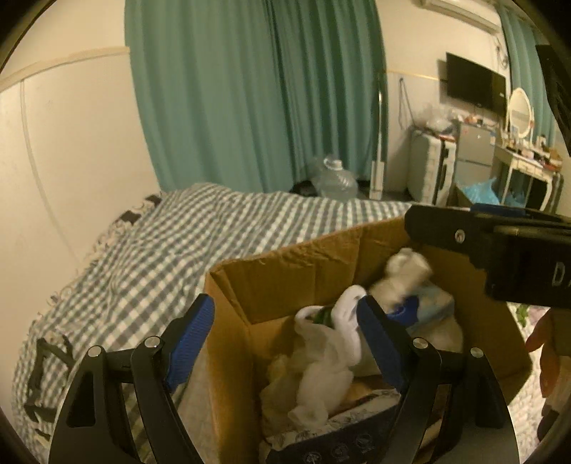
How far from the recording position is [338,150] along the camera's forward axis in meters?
1.937

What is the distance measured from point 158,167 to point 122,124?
0.192 m

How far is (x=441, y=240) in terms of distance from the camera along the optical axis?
80 millimetres

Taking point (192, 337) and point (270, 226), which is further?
point (270, 226)

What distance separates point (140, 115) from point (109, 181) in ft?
0.716

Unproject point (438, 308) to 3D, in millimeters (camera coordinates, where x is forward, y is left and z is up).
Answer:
(142, -128, -57)

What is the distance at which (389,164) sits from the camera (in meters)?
1.800

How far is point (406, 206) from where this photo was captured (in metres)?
0.382

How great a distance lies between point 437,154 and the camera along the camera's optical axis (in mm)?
1235

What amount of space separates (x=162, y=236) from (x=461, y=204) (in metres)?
1.766

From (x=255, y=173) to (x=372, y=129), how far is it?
1.205 metres

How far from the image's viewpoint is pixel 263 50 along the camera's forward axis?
1197 mm

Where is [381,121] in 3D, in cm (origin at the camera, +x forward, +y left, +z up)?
(161.4, -87.4, 104.8)

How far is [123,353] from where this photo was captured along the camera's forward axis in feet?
0.195

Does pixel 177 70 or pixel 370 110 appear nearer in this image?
pixel 177 70

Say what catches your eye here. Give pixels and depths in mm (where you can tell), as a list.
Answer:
- cluttered desk (527, 153)
- pale blue tissue pack (435, 303): 145 mm
- white plastic bag (317, 361): 139 mm
- white sock (348, 314): 169 mm
- open cardboard box (285, 271): 179 mm
- cream plush toy (403, 278): 171 mm

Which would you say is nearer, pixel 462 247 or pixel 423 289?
pixel 462 247

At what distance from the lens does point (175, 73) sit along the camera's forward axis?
576mm
